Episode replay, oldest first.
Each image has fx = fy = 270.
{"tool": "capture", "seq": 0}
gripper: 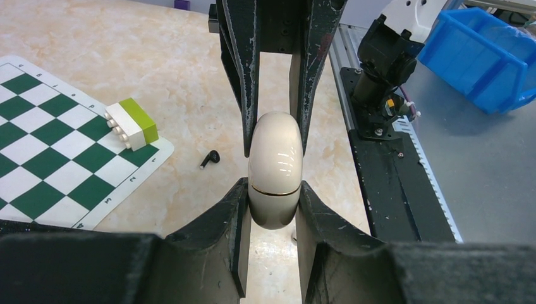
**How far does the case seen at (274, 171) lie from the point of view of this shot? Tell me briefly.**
Its depth is about 0.105 m.

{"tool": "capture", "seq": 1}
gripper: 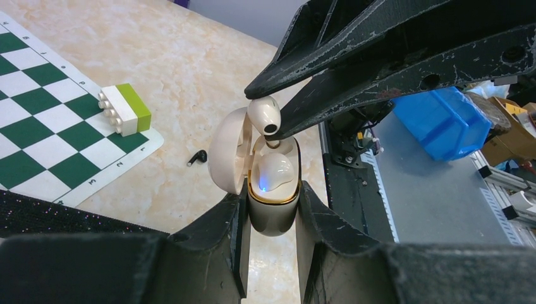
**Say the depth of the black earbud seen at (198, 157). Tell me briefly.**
The black earbud seen at (198, 157) sits about 0.394 m away.

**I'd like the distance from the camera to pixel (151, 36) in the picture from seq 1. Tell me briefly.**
The depth is 0.524 m.

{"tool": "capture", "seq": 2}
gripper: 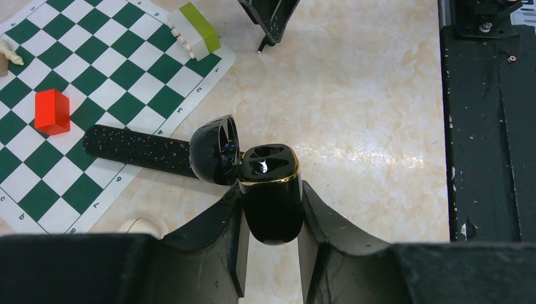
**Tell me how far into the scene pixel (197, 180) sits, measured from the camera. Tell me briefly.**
0.324 m, roughly.

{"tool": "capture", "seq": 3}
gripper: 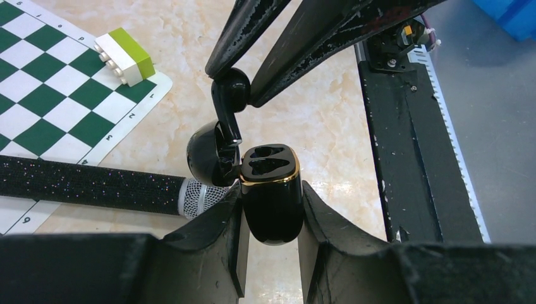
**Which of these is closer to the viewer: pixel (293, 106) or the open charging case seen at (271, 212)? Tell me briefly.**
The open charging case seen at (271, 212) is in front.

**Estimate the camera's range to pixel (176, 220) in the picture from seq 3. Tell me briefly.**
Somewhere near 0.291 m.

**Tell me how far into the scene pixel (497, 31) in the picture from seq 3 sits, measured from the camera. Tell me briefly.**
It's roughly 0.526 m from the lens.

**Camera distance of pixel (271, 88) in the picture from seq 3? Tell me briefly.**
Close to 0.099 m.

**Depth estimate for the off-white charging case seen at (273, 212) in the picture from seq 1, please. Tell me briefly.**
Maybe 0.109 m.

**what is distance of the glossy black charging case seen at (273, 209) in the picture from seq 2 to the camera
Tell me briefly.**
0.096 m, roughly.

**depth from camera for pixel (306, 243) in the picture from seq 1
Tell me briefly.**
Roughly 0.092 m.

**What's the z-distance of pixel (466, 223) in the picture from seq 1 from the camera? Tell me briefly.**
Somewhere near 0.576 m.

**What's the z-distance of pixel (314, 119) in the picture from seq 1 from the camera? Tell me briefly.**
Roughly 0.125 m.

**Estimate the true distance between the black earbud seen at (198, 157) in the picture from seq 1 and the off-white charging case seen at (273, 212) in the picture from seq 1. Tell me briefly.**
roughly 0.304 m

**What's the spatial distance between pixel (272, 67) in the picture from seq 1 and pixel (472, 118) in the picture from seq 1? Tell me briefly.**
The distance is about 0.784 m.

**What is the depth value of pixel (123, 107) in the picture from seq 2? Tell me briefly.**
0.356 m or so.

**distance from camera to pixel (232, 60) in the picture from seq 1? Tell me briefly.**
Around 0.592 m.

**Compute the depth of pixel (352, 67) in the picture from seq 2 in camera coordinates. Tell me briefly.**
Approximately 0.362 m.

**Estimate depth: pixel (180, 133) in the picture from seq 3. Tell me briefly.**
It's 0.337 m away.

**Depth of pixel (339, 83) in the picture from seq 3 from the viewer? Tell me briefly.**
Close to 0.412 m.

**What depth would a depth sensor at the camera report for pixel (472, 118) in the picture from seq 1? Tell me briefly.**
About 0.711 m.

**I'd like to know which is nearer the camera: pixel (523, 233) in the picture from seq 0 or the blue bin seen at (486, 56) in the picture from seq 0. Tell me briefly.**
Should be pixel (523, 233) in the picture from seq 0.

